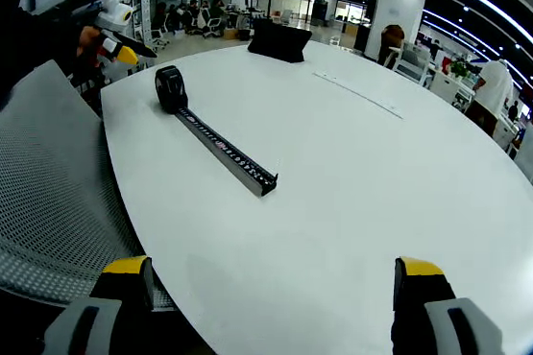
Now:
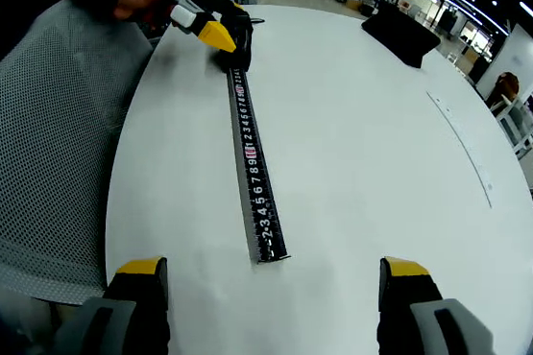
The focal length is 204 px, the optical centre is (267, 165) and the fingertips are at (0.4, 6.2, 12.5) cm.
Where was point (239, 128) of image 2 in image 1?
[205, 137]
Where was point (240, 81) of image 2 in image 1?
[187, 114]
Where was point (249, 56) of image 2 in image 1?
[185, 97]
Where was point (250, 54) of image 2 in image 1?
[186, 95]
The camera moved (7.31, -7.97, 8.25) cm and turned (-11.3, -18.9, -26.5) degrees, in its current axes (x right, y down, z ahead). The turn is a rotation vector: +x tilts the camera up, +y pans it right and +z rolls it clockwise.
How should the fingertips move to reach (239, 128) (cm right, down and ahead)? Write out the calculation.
In image 1: (205, 137)
Lens distortion: small
Without the rotation = (205, 137) rotated by (11.3, 18.9, 26.5) degrees = (299, 87)
Disparity in x = 299 - 239 = 60 px
Pixels from centre = 299 - 267 = 32 px
Depth = (focal length × move right - pixels from centre × move ahead) / disparity = (204 × 7.31 - 32 × 8.25) / 60 = (1491.24 - 264) / 60 = 1227.24 / 60 = 20.5 cm
Right of the camera ≈ -2.8 cm
Down from the camera ≈ -3.9 cm
Offset = (right, down, depth) - fingertips = (-2.8, -3.9, 20.5) - (0.4, 6.2, 12.5) = (-3.2, -10.1, 8.0) cm
Is that point where the fingertips would close? no
